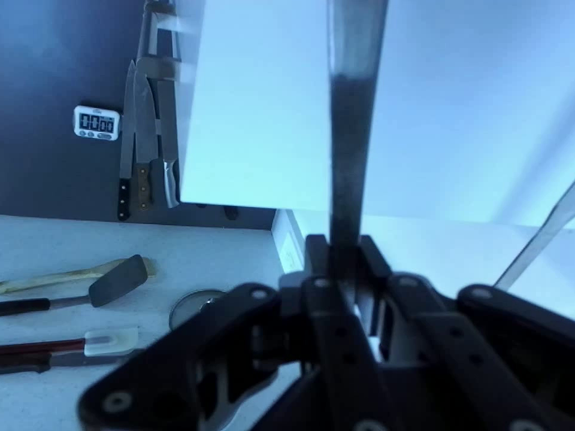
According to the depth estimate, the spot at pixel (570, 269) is 15.2 inches from the camera.
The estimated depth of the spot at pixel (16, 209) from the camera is 38.0 inches.
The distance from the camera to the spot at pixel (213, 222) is 42.3 inches.
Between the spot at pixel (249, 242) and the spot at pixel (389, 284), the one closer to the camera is the spot at pixel (389, 284).
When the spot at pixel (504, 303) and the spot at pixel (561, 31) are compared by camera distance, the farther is the spot at pixel (561, 31).
